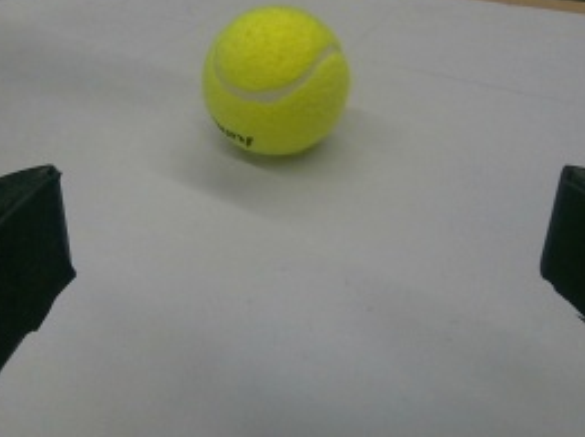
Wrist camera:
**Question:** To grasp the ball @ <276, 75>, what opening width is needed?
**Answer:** Something like 0.061 metres.

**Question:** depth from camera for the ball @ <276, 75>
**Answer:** I'd say 0.192 metres.

